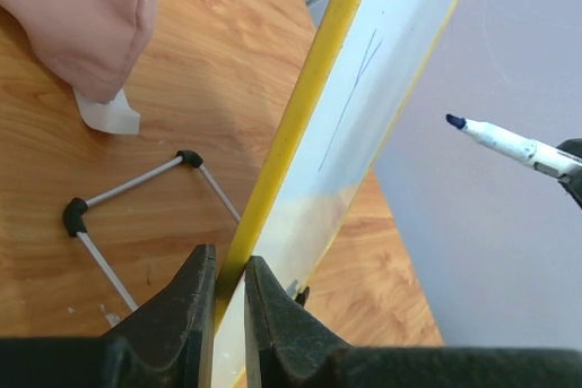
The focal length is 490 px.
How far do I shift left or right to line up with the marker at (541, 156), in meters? right 0.109 m
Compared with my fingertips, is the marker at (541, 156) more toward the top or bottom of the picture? top
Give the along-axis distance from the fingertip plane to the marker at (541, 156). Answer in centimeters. 4.2 cm
